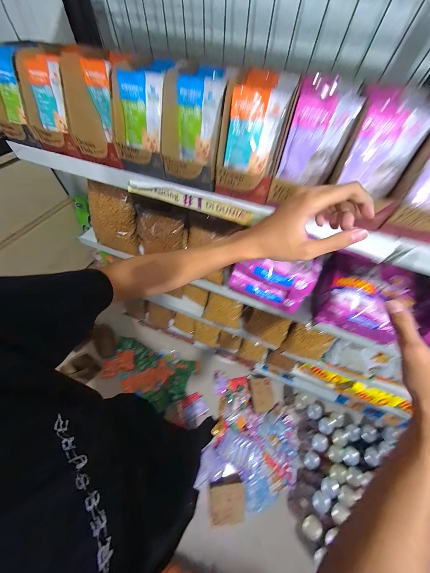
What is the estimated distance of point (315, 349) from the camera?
701 mm

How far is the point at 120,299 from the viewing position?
0.316m

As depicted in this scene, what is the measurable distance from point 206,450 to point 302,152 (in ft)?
4.510

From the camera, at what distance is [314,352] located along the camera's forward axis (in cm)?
71.4

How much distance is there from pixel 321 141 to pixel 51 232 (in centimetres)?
127.1

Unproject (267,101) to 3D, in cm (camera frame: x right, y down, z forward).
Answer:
(8.3, -29.4, 30.2)

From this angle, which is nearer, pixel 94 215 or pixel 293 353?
pixel 94 215

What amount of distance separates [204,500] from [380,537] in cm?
113.7

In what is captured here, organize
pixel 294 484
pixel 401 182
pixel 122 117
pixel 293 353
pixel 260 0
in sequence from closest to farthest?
pixel 401 182 < pixel 122 117 < pixel 260 0 < pixel 293 353 < pixel 294 484

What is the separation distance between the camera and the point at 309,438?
1010 millimetres

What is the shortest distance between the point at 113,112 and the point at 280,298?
0.533m

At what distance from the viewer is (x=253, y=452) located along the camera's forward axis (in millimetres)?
1028

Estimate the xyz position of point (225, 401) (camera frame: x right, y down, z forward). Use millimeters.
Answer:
(65, 701, 1153)

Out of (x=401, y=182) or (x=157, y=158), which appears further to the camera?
(x=157, y=158)

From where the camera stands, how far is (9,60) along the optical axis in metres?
0.366

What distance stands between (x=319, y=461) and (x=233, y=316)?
940mm

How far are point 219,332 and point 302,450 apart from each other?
2.705 ft

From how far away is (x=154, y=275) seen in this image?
0.299 m

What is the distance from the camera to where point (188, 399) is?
1179mm

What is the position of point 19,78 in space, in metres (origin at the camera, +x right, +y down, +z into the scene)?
(-0.380, -0.405, 0.368)

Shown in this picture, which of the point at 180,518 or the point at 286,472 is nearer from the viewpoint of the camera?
the point at 180,518

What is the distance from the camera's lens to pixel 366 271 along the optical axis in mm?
500

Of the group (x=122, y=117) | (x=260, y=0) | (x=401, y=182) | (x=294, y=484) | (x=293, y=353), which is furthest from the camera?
(x=294, y=484)
